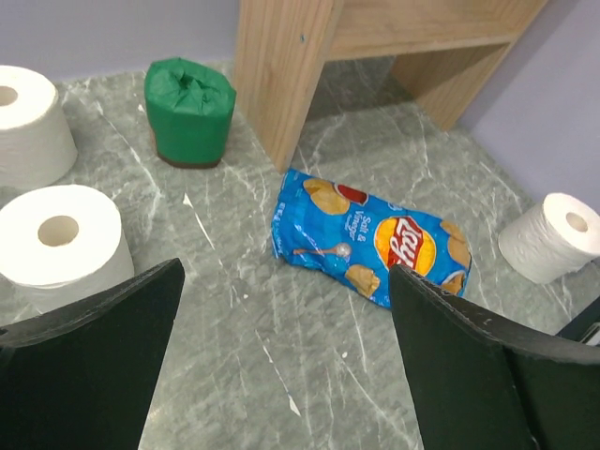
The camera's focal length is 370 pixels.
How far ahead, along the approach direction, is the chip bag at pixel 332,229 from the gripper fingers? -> 23.5 cm
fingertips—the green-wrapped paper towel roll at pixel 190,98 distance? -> 38.0 cm
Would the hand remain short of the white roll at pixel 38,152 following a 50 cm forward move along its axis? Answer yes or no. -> No
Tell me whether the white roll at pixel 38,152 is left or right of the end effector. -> Left
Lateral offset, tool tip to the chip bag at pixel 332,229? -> 4.8 cm to the right
